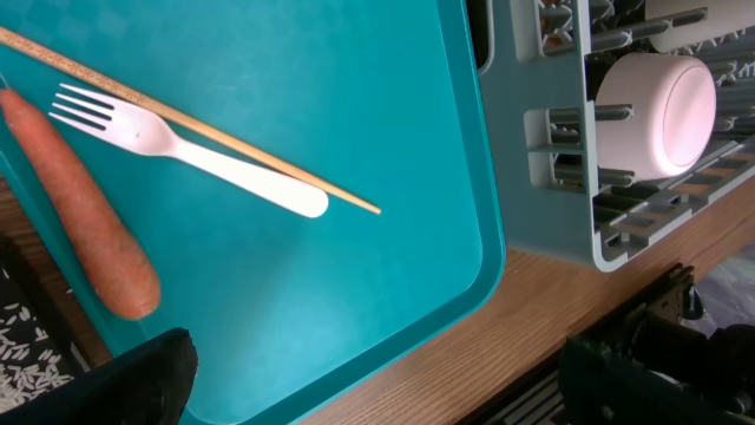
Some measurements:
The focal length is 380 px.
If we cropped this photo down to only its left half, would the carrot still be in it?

Yes.

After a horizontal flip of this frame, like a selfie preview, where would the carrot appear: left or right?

Right.

